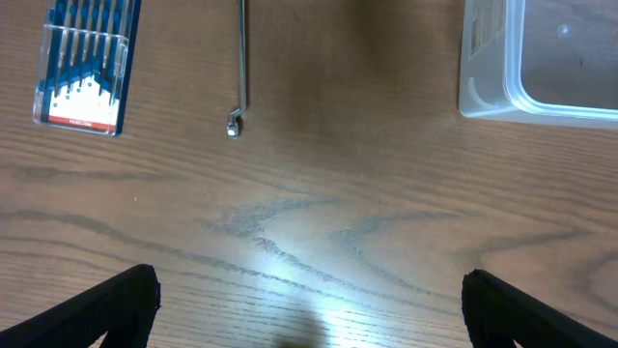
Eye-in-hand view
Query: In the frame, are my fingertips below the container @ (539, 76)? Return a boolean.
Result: True
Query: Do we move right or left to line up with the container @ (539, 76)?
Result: Right
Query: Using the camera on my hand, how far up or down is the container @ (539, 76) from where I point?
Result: Up by 3.0 cm
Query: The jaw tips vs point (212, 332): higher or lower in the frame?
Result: Higher
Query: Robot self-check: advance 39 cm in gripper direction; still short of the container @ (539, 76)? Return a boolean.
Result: False
